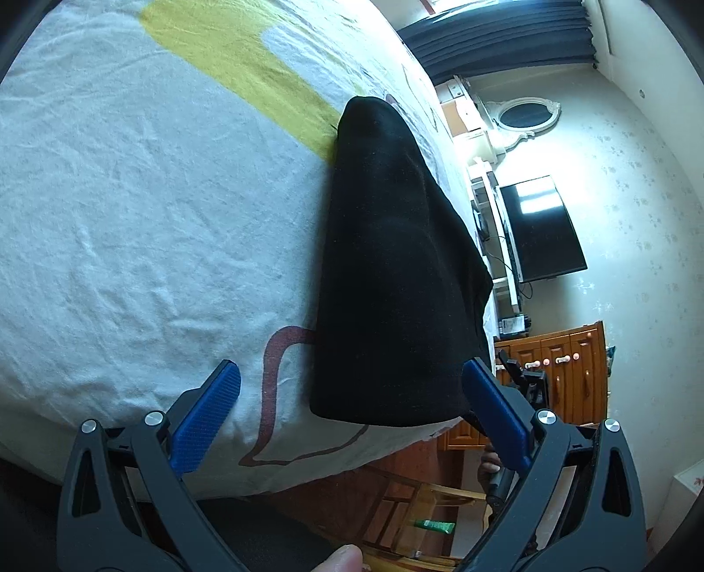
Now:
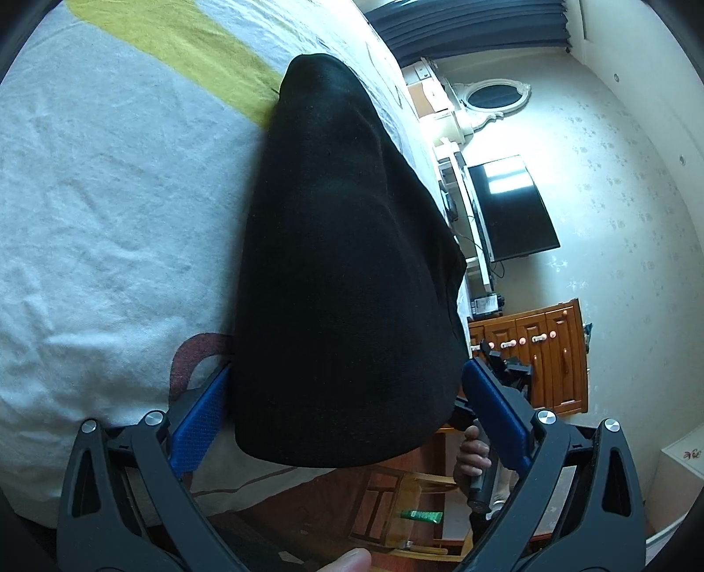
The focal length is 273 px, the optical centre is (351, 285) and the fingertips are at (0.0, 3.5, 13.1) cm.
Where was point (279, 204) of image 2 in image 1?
[351, 233]
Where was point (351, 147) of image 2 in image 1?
[404, 188]
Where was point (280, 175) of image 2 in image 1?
[349, 209]
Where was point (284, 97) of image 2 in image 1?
[345, 137]
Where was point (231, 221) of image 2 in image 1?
[309, 242]
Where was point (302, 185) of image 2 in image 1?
[368, 218]
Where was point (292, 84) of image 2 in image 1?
[351, 126]
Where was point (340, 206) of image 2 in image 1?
[398, 236]
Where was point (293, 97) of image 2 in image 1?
[354, 141]
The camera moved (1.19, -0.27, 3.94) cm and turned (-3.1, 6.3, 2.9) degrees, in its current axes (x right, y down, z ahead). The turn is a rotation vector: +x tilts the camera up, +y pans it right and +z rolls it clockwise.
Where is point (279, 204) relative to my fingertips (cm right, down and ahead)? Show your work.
In image 1: (351, 233)
Lens distortion: small
With the camera's turn undone = (351, 233) rotated by (3.1, -6.3, -2.9) degrees = (318, 218)
Disparity in x = 318 − 279 = 39 px
Pixels from centre = 318 − 351 = -33 px
Depth = (focal length × move right − pixels from centre × move ahead) ÷ disparity = (273 × 1.19 − (-33) × 3.94) ÷ 39 = (324.87 − (-130.02)) ÷ 39 = 454.89 ÷ 39 = 11.7 cm
Right of the camera ≈ -3.2 cm
Down from the camera ≈ -3.7 cm
From the fingertips = (right, down, depth) − fingertips = (-3.2, -3.7, 11.7) − (0.0, 3.5, 13.1) = (-3.2, -7.2, -1.4) cm
If I closed now, would that point be between the fingertips? no
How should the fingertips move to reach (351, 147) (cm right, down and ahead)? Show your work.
In image 1: (404, 188)
Lens distortion: too large to triangulate
Estimated depth ≈ 14.1 cm
Right of the camera ≈ 0.0 cm
Down from the camera ≈ -7.8 cm
From the fingertips = (right, down, depth) − fingertips = (0.0, -7.8, 14.1) − (0.0, 3.5, 13.1) = (0.0, -11.3, 1.0) cm
If I closed now, would that point be between the fingertips? no
